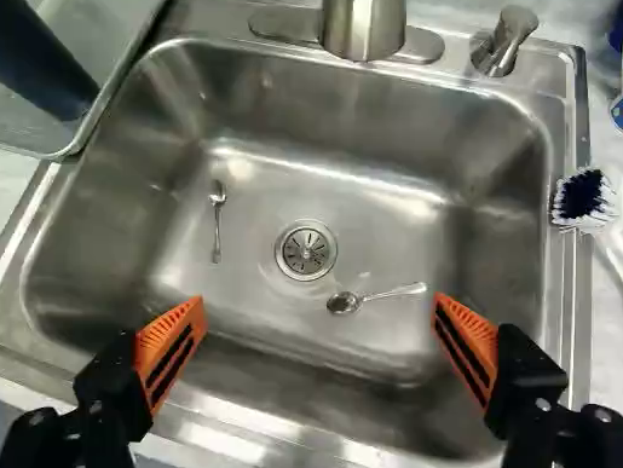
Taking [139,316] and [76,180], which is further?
[139,316]

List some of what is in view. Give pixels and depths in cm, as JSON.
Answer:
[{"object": "tall dark cup", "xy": [5, 34], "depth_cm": 25.7}, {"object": "drain", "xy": [306, 250], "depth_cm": 54.1}]

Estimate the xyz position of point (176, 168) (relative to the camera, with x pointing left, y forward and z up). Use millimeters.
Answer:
(240, 512, 116)

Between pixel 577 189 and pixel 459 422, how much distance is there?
10.90 inches

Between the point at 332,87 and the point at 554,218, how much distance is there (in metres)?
0.317

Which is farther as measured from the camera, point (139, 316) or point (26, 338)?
point (139, 316)

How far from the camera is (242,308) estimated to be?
1.685 ft

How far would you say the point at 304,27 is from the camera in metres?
0.379

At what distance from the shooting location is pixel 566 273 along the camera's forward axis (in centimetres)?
28.8

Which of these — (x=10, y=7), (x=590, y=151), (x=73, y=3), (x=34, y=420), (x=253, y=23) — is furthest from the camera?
(x=73, y=3)

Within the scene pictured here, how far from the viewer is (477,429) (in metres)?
0.291

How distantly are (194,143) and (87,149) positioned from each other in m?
0.197

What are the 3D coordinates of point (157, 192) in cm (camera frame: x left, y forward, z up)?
(25.8, 48.5, 6.9)

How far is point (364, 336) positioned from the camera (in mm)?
487

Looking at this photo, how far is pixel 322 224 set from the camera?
21.65 inches

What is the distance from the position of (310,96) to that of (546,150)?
0.316 metres

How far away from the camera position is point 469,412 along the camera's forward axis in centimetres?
31.7

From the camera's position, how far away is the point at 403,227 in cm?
53.3
